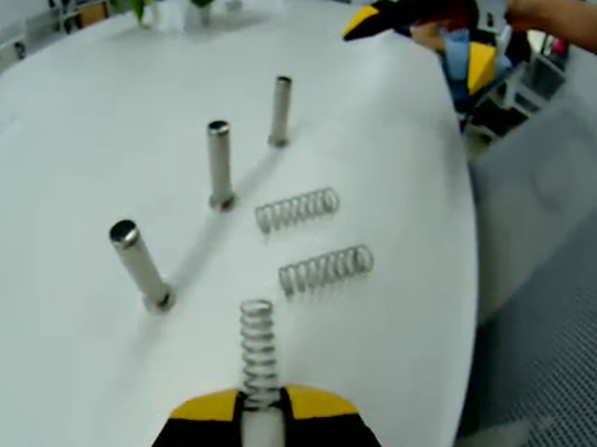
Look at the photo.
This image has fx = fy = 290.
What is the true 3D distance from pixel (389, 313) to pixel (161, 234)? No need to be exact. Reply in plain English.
A string stretched from pixel (389, 313) to pixel (161, 234) would measure 14cm.
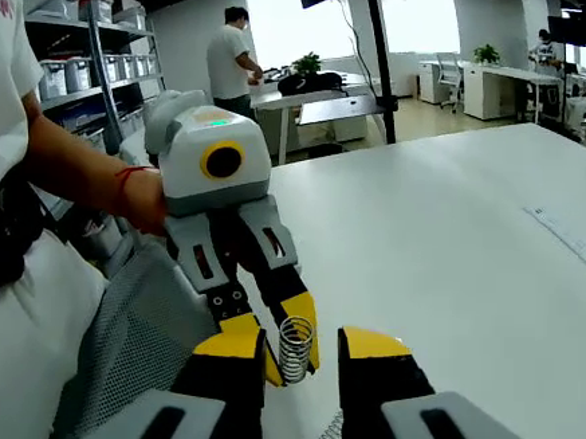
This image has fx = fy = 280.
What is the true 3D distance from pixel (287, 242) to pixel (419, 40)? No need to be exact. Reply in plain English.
A string stretched from pixel (287, 242) to pixel (419, 40) would measure 535cm.
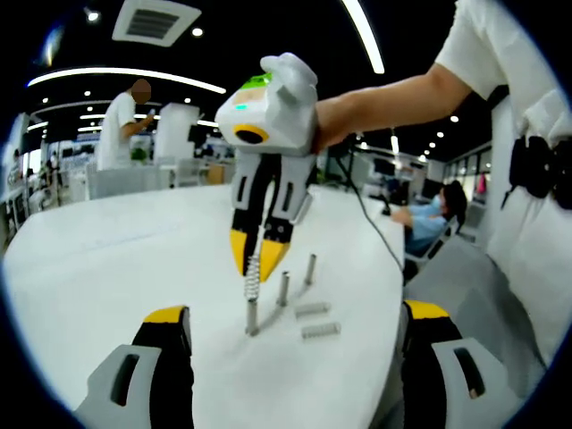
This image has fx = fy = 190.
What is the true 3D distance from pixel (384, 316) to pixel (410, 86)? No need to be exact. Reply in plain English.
A string stretched from pixel (384, 316) to pixel (410, 86) would measure 35cm.
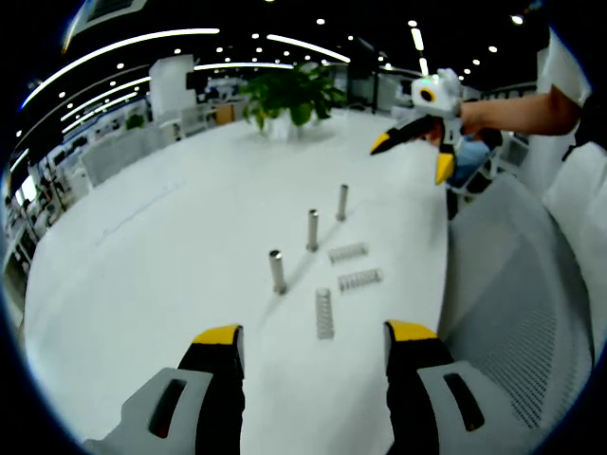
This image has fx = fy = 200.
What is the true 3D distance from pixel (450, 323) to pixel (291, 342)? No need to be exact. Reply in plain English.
A string stretched from pixel (450, 323) to pixel (291, 342) would measure 19cm.
